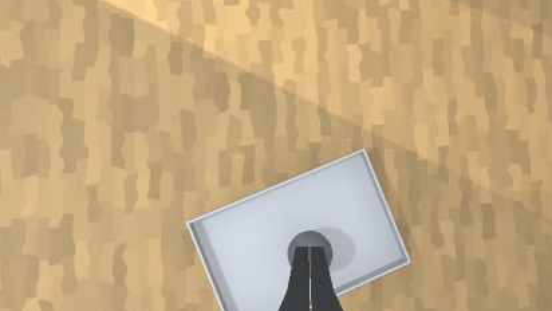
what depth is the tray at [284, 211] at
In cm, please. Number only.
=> 37.5
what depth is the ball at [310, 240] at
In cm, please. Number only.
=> 33.9
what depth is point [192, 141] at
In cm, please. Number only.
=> 37.8
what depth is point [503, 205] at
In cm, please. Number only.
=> 38.5
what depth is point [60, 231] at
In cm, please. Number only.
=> 37.1
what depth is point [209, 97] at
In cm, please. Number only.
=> 38.0
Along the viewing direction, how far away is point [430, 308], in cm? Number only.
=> 37.9
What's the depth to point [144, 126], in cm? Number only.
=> 37.7
